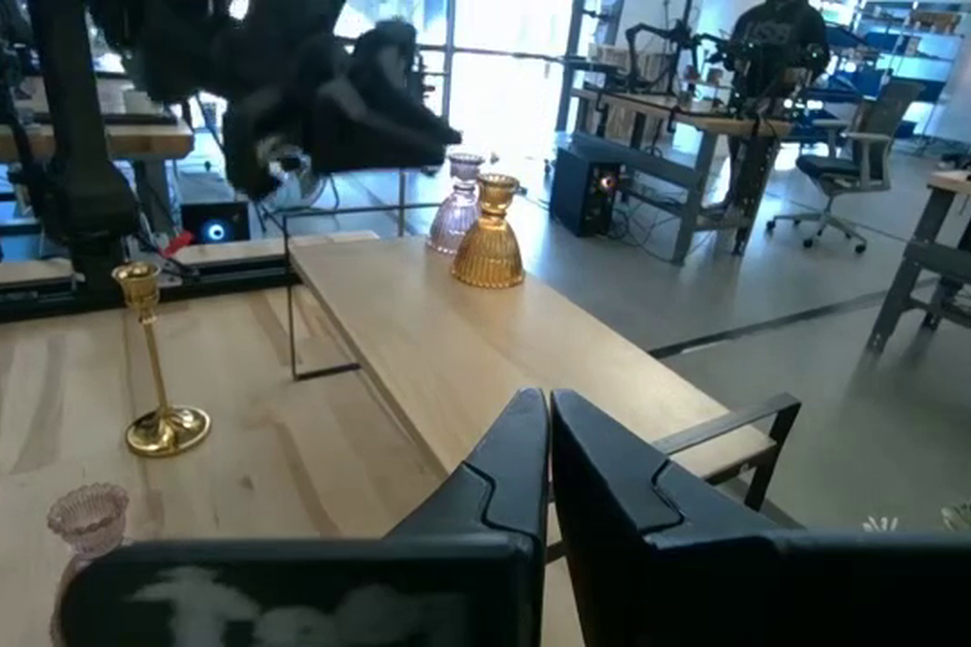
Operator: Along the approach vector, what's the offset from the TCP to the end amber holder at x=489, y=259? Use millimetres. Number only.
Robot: 419
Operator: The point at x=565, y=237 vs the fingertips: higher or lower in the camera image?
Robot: higher
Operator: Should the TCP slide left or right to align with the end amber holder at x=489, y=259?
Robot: left
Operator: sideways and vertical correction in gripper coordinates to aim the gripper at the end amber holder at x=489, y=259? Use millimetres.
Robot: left by 24, down by 80
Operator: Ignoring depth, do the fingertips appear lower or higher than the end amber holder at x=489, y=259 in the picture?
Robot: lower
